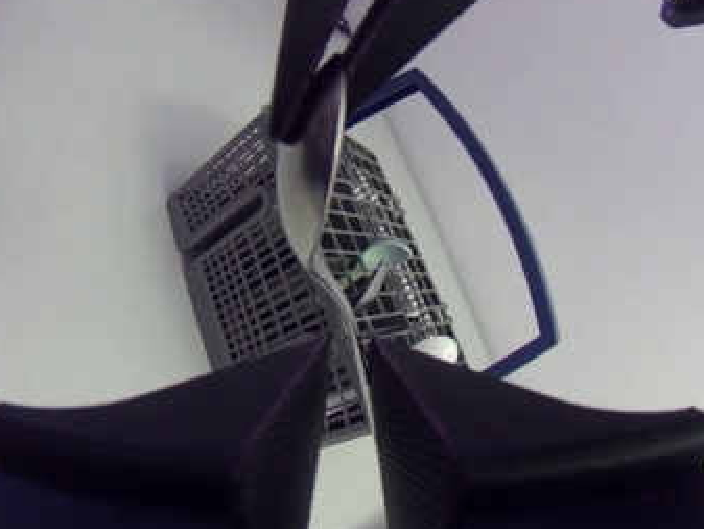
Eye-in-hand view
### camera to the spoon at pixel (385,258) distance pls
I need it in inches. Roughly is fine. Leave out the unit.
12

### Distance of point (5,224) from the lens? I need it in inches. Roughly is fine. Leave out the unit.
9

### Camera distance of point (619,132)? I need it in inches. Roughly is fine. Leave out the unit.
27

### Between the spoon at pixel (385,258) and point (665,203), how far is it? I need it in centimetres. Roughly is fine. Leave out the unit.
60

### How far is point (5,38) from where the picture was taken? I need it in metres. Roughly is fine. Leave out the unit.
0.26

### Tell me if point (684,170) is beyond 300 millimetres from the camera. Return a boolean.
True

